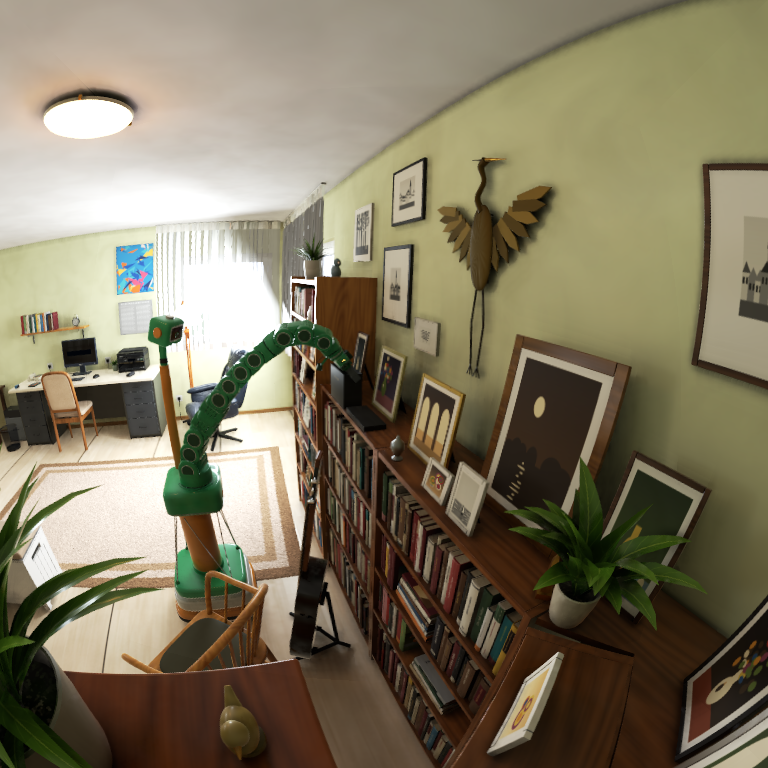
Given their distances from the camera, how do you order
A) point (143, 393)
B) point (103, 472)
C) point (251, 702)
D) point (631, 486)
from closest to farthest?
point (251, 702)
point (631, 486)
point (103, 472)
point (143, 393)

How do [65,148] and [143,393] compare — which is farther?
[143,393]

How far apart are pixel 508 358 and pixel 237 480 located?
293.8 centimetres

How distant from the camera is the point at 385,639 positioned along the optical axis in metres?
1.428

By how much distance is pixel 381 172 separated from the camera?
5.759ft

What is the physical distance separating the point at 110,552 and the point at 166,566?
50.8 cm

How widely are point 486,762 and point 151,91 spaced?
1.825 meters

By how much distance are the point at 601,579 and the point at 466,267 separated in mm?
1033

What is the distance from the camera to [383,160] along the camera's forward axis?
1719mm

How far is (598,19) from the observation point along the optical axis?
47.1 cm

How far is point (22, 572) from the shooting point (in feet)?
4.200

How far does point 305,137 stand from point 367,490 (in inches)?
63.55

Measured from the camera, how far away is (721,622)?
1.374ft

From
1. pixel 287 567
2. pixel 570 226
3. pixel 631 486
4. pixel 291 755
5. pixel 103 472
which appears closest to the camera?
pixel 291 755

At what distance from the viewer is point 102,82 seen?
0.674 metres

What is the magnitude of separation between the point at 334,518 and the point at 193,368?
3.331m

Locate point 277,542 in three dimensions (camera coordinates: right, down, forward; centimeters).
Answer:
(-76.3, 113.5, 247.6)

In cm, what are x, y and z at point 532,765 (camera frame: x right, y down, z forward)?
(19.7, 50.7, 29.0)

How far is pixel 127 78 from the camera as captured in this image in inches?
27.74

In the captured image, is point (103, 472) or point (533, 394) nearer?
point (533, 394)

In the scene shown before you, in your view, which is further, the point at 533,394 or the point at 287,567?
the point at 287,567

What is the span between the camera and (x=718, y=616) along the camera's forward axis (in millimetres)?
429

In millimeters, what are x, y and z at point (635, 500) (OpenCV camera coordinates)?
(465, 215, 569)
